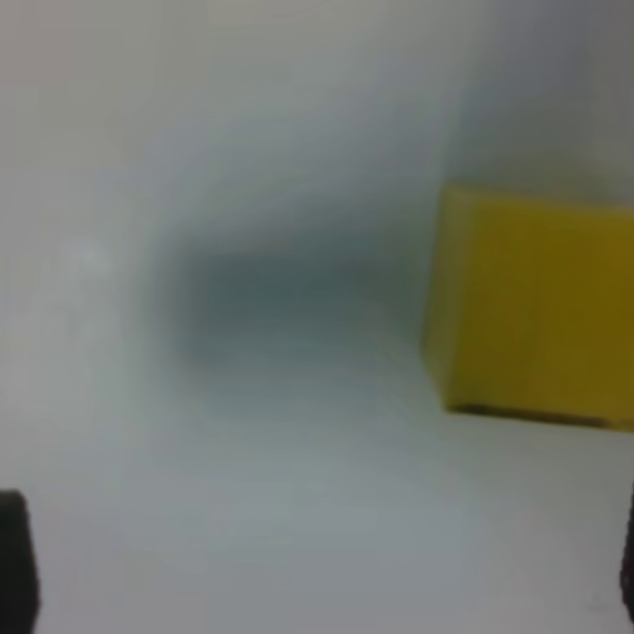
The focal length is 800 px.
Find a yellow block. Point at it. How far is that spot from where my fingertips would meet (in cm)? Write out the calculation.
Where the fingertips would meet: at (311, 518), depth: about 12.0 cm
Yellow block: at (556, 309), depth: about 14.0 cm
Ahead = object depth - fingertip depth = 14.0 - 12.0 = 2.0 cm
Right of the fingertips: about 4.3 cm
Down from the fingertips: about -3.1 cm
Distance = sqrt(ahead^2 + right^2 + down^2) = sqrt(2.0^2 + 4.3^2 + (-3.1)^2) = 5.7 cm
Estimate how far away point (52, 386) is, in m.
0.19
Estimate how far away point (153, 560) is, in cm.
19.8
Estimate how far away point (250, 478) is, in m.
0.19
